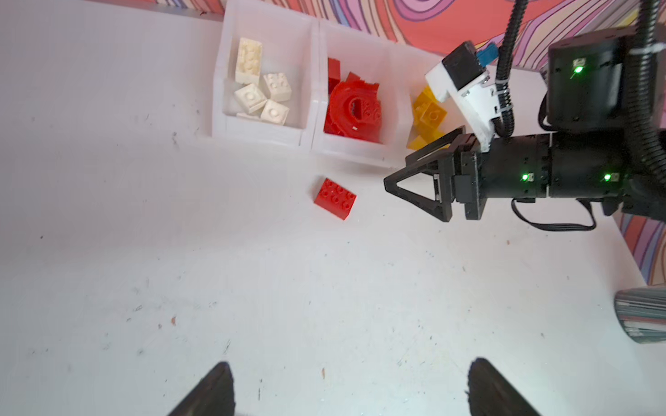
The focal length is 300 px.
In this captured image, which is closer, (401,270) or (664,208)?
(664,208)

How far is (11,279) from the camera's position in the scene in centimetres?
28.9

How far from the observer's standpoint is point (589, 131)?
0.251 m

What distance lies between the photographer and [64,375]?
27.5 centimetres

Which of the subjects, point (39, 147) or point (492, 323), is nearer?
point (39, 147)

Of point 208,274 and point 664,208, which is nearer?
point 664,208

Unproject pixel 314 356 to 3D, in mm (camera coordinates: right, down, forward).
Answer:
(-20, 154, 338)

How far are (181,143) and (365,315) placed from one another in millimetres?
302

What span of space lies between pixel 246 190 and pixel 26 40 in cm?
30.4

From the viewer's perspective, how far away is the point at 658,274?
1.922 feet

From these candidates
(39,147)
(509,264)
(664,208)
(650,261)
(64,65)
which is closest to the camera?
(664,208)

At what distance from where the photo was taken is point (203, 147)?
0.394m

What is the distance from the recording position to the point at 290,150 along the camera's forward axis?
430mm

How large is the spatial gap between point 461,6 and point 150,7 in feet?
1.760

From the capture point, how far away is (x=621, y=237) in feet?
1.915

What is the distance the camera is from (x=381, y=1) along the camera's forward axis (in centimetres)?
54.2

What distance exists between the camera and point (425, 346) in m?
0.379

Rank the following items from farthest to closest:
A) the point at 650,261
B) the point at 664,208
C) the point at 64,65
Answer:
the point at 650,261
the point at 64,65
the point at 664,208

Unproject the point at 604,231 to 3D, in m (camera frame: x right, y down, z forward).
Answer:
(0.534, 0.043, 0.574)

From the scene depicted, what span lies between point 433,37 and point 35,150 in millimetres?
662

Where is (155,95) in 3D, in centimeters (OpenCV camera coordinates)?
(-22.7, -13.5, 40.1)

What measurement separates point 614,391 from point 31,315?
2.398 feet

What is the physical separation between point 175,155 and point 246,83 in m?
0.138
